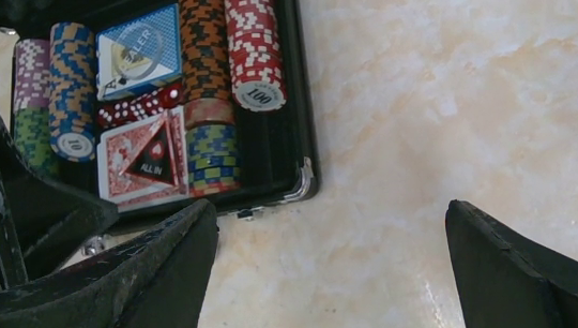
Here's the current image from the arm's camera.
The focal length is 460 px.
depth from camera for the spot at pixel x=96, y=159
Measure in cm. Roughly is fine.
42
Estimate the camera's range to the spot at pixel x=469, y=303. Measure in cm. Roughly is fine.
12
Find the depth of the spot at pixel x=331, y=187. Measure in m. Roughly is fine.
0.34
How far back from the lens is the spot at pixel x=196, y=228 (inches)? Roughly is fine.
5
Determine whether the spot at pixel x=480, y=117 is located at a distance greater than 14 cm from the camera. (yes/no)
Yes
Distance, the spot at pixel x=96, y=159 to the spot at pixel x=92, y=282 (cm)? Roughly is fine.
35
